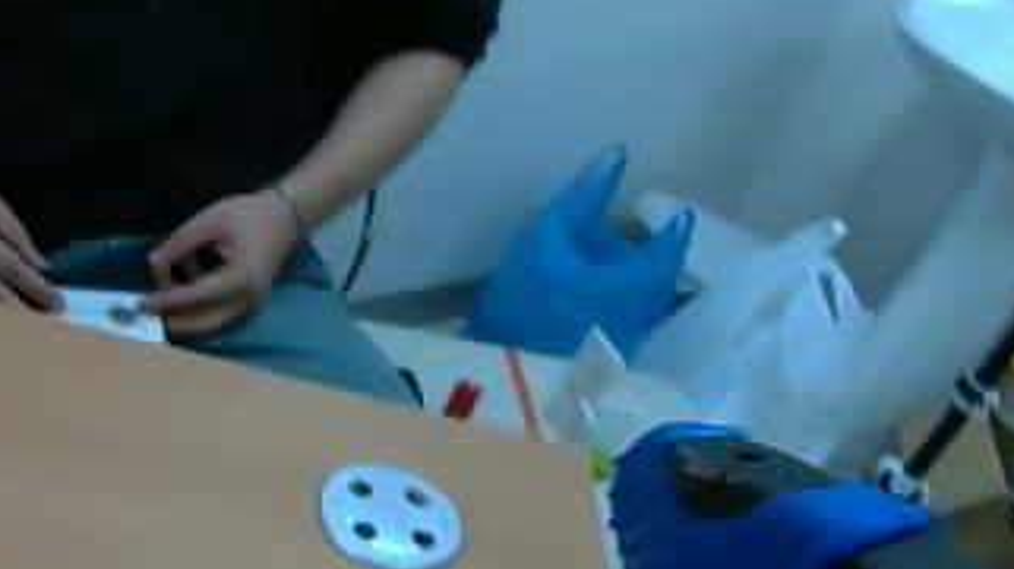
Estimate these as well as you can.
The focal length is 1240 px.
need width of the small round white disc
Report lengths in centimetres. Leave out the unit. 7.3
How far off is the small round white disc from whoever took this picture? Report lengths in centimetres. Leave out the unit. 60.8
